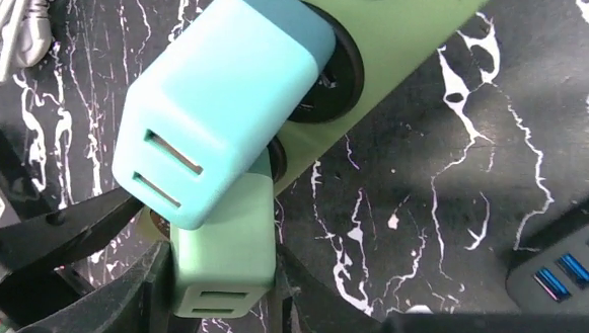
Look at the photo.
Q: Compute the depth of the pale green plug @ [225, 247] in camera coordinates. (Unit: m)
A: 0.117 m
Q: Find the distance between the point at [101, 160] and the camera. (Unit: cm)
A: 32.2 cm
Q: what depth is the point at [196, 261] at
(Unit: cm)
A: 11.5 cm
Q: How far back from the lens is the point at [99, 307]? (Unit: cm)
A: 8.3 cm
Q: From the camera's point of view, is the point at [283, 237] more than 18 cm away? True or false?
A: True
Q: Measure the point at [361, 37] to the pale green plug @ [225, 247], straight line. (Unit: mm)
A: 63 mm
